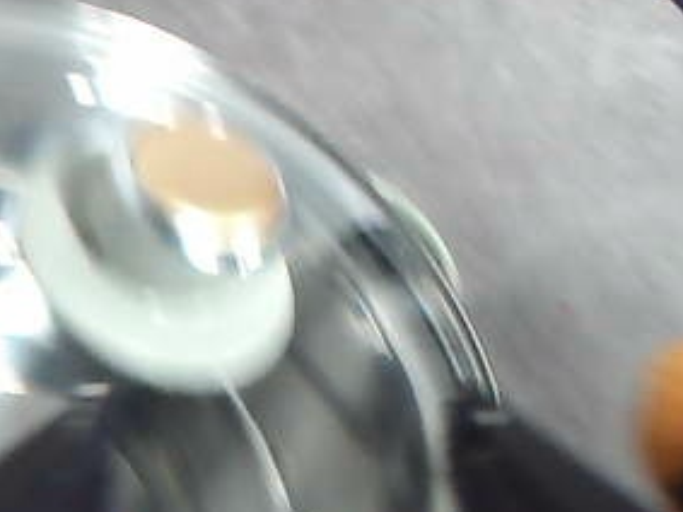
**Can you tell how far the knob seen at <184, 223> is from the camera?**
23.7 centimetres

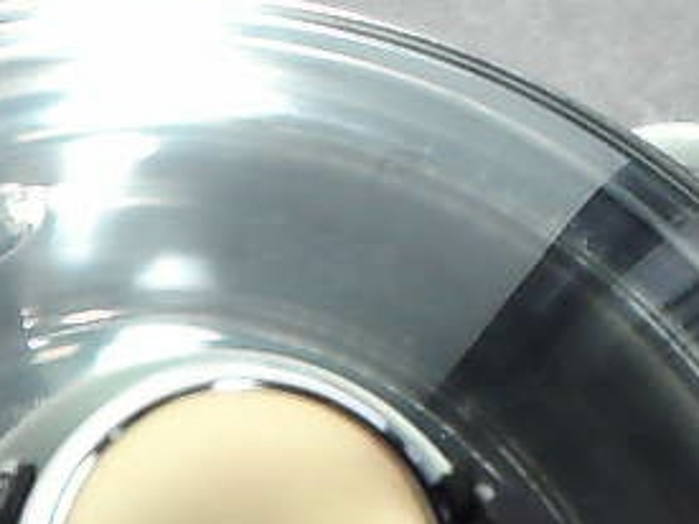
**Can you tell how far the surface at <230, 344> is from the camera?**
23.1 centimetres

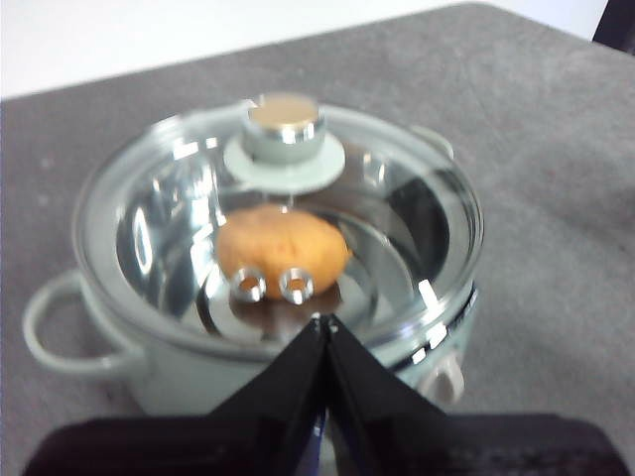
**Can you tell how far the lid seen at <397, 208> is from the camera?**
35.7 centimetres

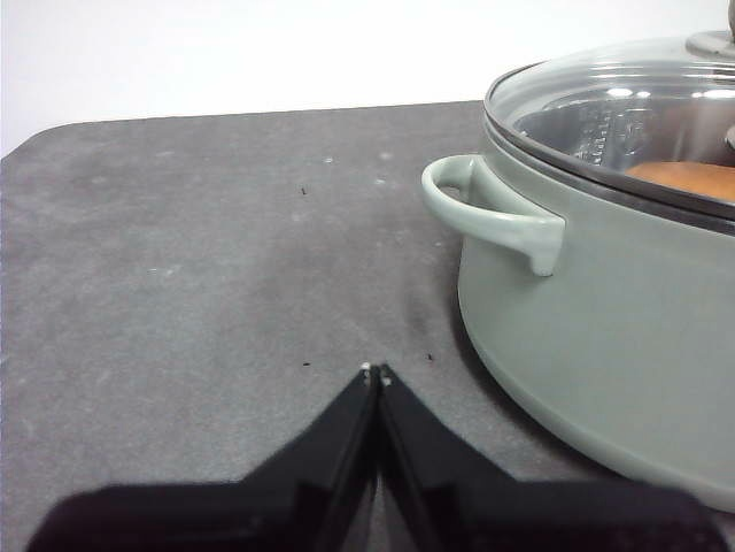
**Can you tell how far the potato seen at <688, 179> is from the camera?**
26.4 centimetres

